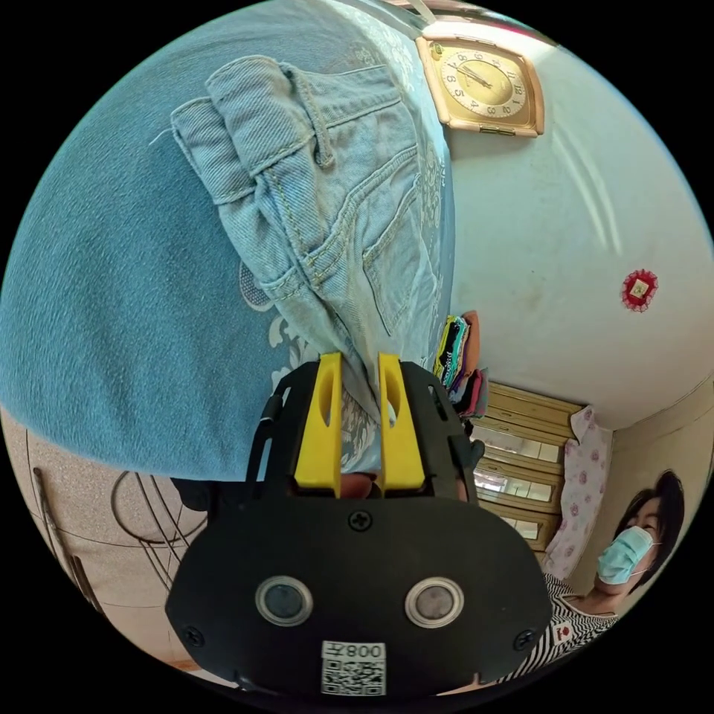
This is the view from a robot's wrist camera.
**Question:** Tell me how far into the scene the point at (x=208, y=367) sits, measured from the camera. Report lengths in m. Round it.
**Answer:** 0.12 metres

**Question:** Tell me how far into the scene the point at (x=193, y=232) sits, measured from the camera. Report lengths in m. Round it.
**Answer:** 0.09 metres

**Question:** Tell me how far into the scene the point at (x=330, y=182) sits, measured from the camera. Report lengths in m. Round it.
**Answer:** 0.13 metres

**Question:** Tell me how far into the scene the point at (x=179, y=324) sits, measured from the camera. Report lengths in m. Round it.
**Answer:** 0.10 metres

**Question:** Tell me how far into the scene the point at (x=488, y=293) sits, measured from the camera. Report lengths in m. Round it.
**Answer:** 1.33 metres

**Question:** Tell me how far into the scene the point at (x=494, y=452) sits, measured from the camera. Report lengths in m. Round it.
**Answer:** 2.09 metres

